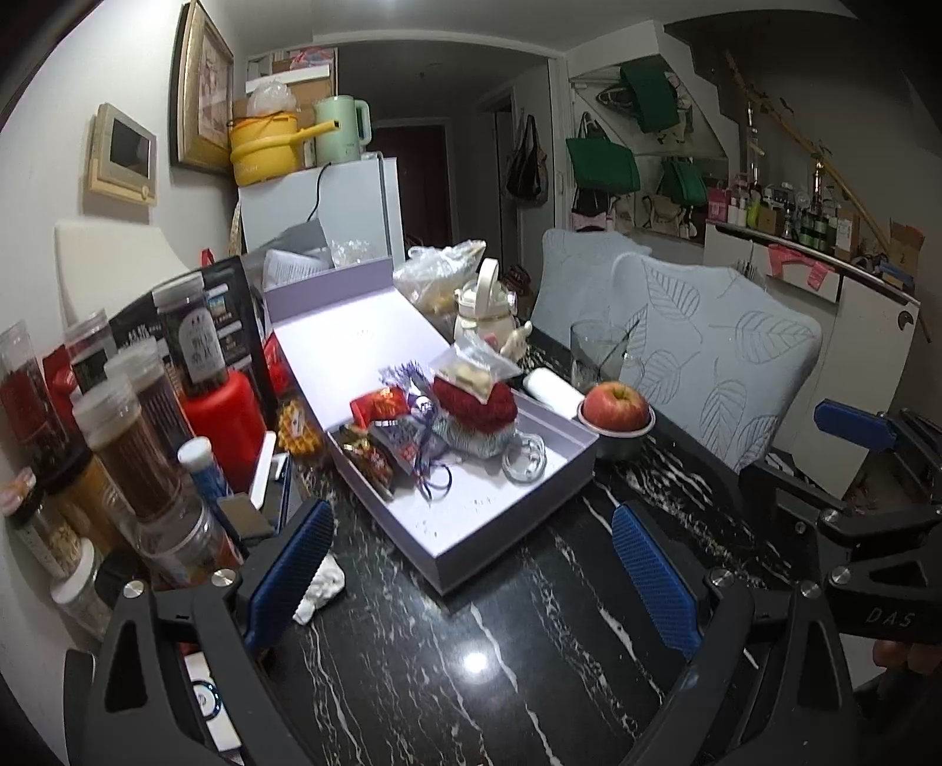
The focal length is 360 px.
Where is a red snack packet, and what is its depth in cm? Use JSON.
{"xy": [387, 402], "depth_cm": 40.3}
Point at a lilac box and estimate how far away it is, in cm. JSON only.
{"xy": [341, 325], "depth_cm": 50.7}
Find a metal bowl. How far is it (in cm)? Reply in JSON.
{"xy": [616, 445], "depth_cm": 38.1}
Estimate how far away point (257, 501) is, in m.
0.25
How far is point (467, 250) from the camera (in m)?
0.62
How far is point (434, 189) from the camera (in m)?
3.44
